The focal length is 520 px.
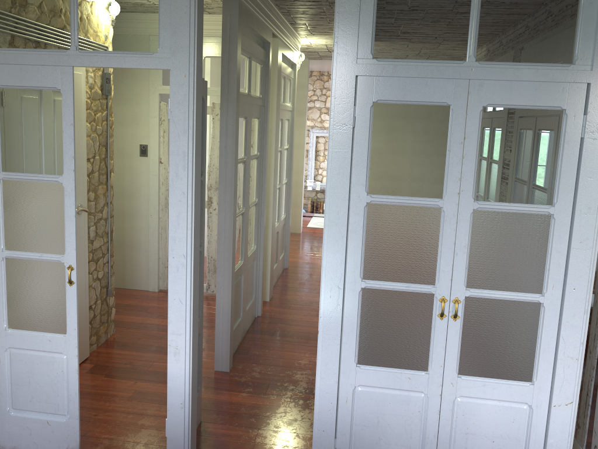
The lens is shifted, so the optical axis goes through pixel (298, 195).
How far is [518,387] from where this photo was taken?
8.33 feet

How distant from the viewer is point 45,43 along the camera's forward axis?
8.67ft

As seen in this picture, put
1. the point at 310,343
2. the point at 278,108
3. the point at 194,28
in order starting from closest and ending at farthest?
the point at 194,28 → the point at 310,343 → the point at 278,108

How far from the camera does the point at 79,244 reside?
12.8ft

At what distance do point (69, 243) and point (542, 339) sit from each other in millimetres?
2456

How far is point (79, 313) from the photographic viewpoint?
3981mm

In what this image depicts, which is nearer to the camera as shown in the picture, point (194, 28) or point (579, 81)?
point (579, 81)

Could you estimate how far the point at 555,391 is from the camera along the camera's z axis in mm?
2508

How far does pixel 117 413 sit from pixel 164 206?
8.66ft

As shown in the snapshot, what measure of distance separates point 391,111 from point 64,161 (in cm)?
170

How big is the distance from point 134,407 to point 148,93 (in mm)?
3260

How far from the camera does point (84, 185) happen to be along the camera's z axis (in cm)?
394

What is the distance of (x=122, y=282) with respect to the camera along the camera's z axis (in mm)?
5845

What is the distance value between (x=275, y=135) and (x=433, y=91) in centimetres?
314

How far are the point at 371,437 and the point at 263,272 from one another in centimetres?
267

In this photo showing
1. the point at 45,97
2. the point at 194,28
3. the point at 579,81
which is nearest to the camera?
the point at 579,81

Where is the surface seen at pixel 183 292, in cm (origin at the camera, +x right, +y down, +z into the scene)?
(-60, 51, 270)

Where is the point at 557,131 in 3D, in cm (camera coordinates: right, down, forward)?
(119, -29, 237)

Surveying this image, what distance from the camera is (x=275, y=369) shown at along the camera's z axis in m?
4.10

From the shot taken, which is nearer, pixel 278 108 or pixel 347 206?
pixel 347 206

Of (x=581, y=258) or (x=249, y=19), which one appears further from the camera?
(x=249, y=19)

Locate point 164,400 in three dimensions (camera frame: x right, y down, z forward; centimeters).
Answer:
(-93, 142, 359)

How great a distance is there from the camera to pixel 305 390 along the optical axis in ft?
12.5
